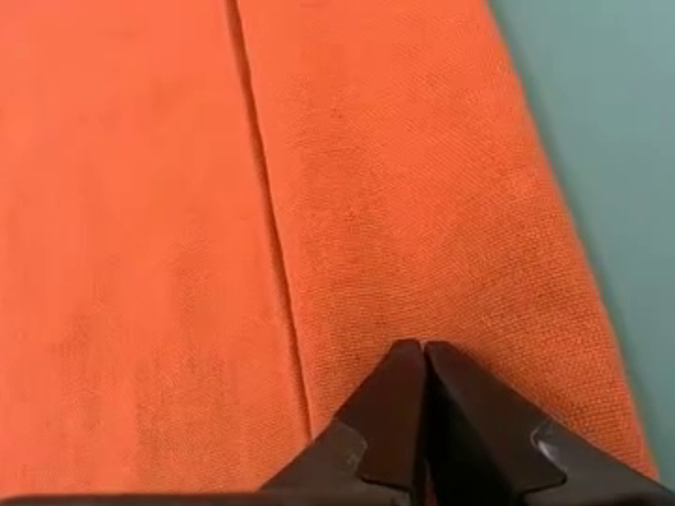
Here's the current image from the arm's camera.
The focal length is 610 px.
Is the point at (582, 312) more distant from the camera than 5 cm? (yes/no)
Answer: Yes.
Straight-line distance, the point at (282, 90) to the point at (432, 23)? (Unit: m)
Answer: My estimate is 0.037 m.
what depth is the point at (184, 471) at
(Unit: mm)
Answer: It's about 123 mm away.
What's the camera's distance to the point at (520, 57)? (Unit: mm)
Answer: The point at (520, 57) sits about 128 mm away.
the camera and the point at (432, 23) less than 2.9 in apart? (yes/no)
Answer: No.
